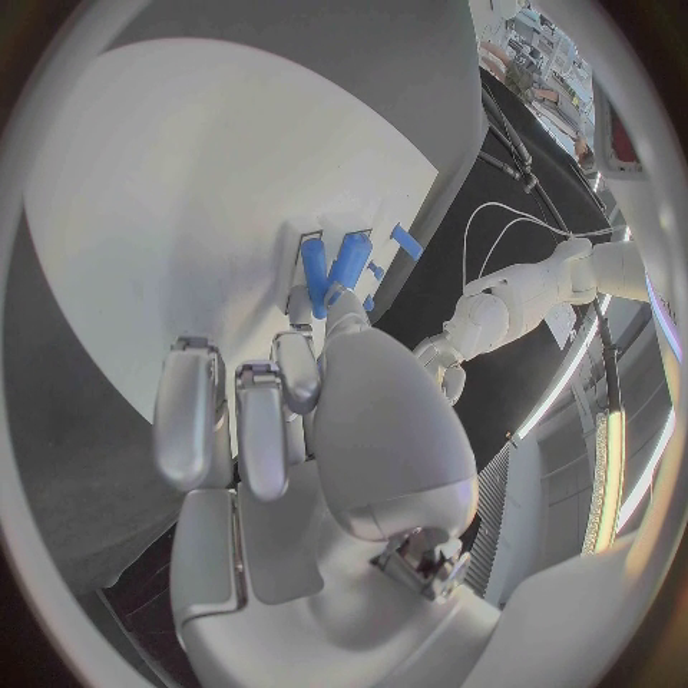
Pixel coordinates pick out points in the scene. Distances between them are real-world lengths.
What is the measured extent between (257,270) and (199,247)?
0.132ft

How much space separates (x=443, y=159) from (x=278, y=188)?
0.290 metres

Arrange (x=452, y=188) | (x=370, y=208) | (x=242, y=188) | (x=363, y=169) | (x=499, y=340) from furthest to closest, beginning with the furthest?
(x=452, y=188)
(x=499, y=340)
(x=370, y=208)
(x=363, y=169)
(x=242, y=188)

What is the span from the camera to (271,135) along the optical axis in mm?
59

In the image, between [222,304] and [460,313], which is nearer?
[222,304]

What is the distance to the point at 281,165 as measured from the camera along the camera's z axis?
7.2 centimetres

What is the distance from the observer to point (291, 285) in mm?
137

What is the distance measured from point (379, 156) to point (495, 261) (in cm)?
67.0

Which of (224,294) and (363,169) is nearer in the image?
(224,294)

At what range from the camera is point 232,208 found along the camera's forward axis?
69 millimetres

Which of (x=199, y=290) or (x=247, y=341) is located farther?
(x=247, y=341)

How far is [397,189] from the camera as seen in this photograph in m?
0.174

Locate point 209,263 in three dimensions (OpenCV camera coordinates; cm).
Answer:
(-5.9, -3.0, 7.6)

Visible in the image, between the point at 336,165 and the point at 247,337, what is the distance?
113mm

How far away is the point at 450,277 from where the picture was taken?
2.093ft

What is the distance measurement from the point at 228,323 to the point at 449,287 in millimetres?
766

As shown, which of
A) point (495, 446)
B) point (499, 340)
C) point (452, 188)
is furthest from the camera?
point (495, 446)

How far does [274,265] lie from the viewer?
11.5 centimetres

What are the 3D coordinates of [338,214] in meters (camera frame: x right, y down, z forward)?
(0.002, -0.076, 0.130)

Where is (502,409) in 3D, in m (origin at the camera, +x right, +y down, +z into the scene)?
(0.925, 0.296, 0.823)

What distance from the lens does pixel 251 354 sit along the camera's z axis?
0.515ft

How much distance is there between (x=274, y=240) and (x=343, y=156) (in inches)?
2.28

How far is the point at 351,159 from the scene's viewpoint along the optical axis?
102 millimetres
